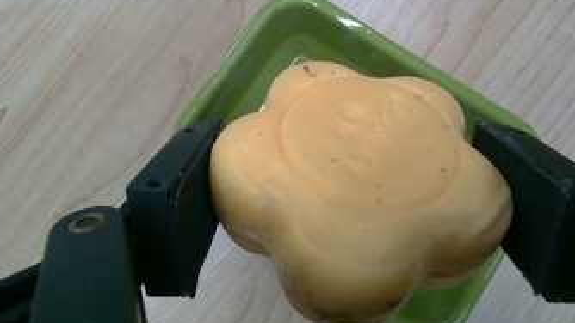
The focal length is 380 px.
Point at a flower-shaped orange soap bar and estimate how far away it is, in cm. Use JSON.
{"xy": [358, 195], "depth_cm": 6.6}
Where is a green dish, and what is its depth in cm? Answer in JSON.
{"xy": [300, 28], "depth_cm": 15.8}
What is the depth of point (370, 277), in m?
0.062
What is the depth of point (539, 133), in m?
0.175
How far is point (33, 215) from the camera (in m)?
0.179
